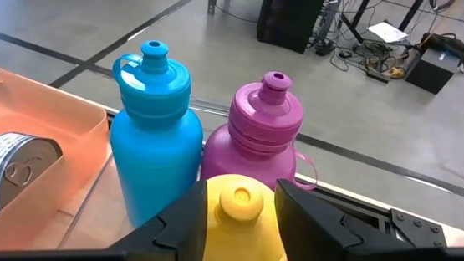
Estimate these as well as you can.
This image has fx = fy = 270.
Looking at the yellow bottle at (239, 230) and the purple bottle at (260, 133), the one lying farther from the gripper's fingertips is the purple bottle.
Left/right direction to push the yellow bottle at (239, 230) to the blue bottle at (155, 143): left.
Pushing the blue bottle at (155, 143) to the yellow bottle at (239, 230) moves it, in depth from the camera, closer
